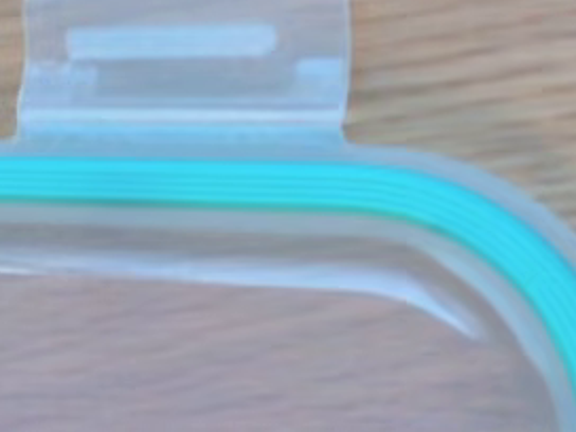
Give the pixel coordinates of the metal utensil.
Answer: not visible
Can you see the lid? True or false?
Answer: true
i need the depth for the point at (x=37, y=335)
A rough figure will do. Don't use digits.
Answer: one hundred eighty-eight millimetres
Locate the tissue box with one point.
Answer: can't see any tissue box
